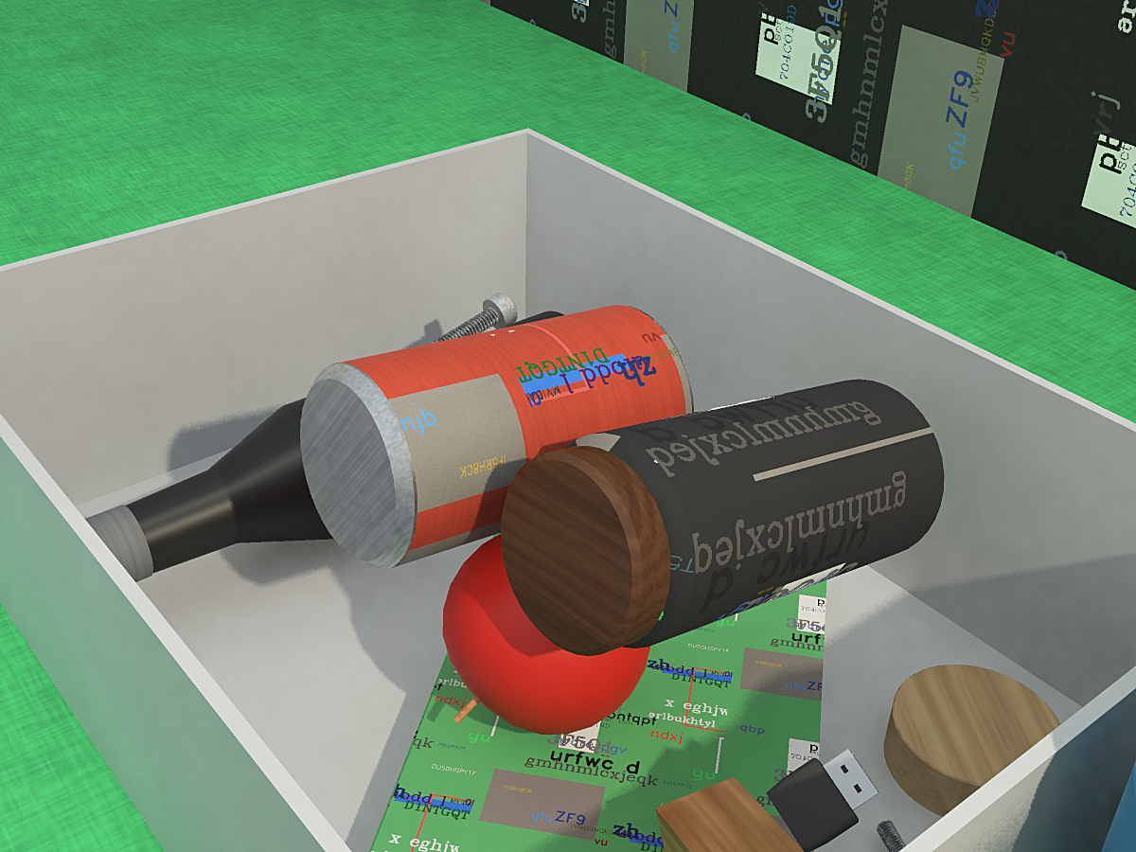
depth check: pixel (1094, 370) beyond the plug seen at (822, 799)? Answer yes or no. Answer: yes
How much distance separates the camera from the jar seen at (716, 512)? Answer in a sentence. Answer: From the viewpoint of this photo, the jar seen at (716, 512) is 36.6 cm away.
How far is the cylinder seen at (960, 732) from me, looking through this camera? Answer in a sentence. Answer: The cylinder seen at (960, 732) sits 44.8 cm from the camera.
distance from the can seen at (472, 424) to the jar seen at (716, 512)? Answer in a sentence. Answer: The estimated distance from the jar seen at (716, 512) to the can seen at (472, 424) is 8.0 cm.
